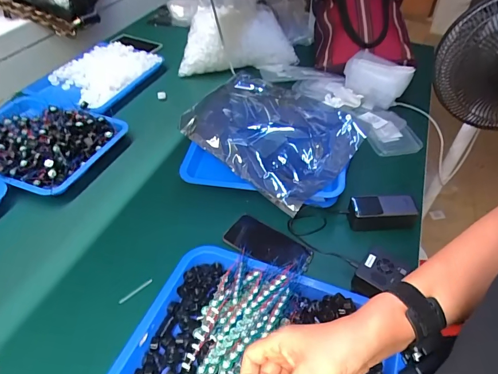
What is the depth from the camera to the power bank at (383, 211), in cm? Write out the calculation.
Edge pixels: (347, 214), (419, 210)
Physical span across the view: about 14.3 cm
Apparent span = sqrt((419 - 347)^2 + (214 - 210)^2) = 72 px
Focal length: about 350 px
Depth = focal length * physical span / apparent span = 350 * 14.3 / 72 = 69.5 cm
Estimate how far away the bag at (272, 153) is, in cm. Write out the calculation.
Edge pixels: (217, 87), (335, 178)
Physical span across the view: about 31.5 cm
Apparent span = sqrt((335 - 217)^2 + (178 - 87)^2) = 149 px
Depth = focal length * physical span / apparent span = 350 * 31.5 / 149 = 74.0 cm
